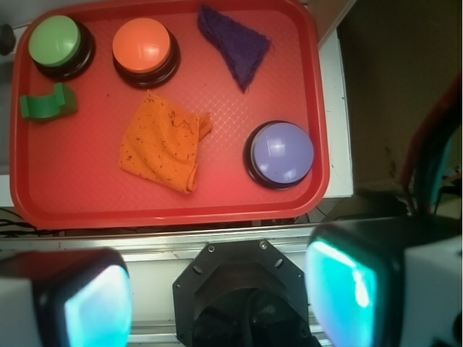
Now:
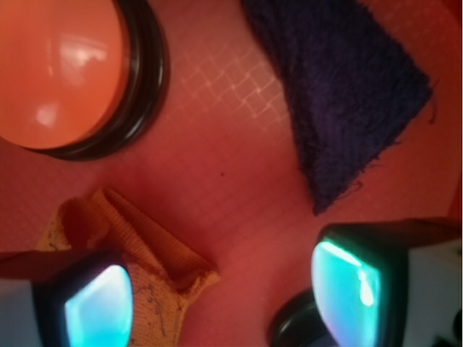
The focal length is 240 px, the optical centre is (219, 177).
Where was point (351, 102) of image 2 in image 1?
[241, 48]
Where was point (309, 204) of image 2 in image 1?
[240, 89]
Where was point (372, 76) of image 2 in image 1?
[246, 40]
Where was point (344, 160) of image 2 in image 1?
[245, 66]
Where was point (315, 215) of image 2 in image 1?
[243, 93]
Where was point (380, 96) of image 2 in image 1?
[250, 45]
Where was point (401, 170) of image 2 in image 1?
[271, 70]
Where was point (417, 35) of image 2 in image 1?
[261, 26]
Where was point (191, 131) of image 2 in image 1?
[190, 71]
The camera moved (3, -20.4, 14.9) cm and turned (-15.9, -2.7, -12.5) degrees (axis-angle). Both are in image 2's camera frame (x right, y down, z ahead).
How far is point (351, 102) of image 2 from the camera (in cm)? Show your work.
Match in image 1: (241, 48)
Lens distortion: small
Without the rotation = (241, 48) rotated by (15.9, 2.7, 12.5) degrees = (301, -45)
Parallax in y = -45 - 102 = -147 px
Pixels from centre = -45 - 177 = -222 px
Depth = (focal length * move down - pixels from centre * move ahead) / parallax = (240 * (-20.4) - (-222) * 14.9) / (-147) = (-4896 - (-3307.8)) / (-147) = -1588.2 / (-147) = 10.8 cm
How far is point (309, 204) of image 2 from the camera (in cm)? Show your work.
Match in image 1: (240, 89)
Lens distortion: small
Without the rotation = (240, 89) rotated by (15.9, 2.7, 12.5) degrees = (285, 12)
Parallax in y = 12 - 204 = -192 px
Pixels from centre = 12 - 177 = -165 px
Depth = (focal length * move down - pixels from centre * move ahead) / parallax = (240 * (-20.4) - (-165) * 14.9) / (-192) = (-4896 - (-2458.5)) / (-192) = -2437.5 / (-192) = 12.7 cm
